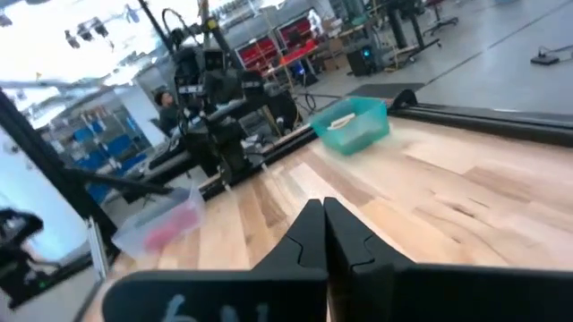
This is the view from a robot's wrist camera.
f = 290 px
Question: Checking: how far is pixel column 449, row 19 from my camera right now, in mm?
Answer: Estimated at 5612 mm.

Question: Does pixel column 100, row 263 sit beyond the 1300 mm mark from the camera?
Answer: No

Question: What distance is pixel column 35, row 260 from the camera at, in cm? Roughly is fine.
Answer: Looks like 75 cm.

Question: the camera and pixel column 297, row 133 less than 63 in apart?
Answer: Yes

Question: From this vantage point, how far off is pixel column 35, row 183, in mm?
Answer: Looks like 3453 mm.

